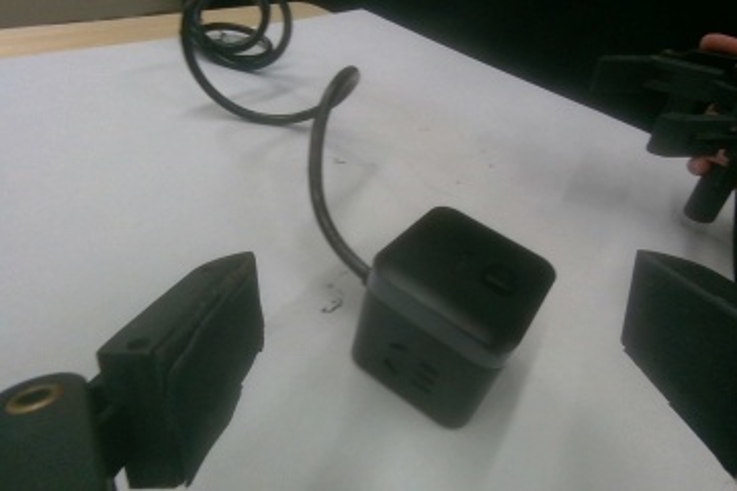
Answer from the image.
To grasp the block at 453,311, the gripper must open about 5.7cm.
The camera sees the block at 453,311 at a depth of 15.1cm.
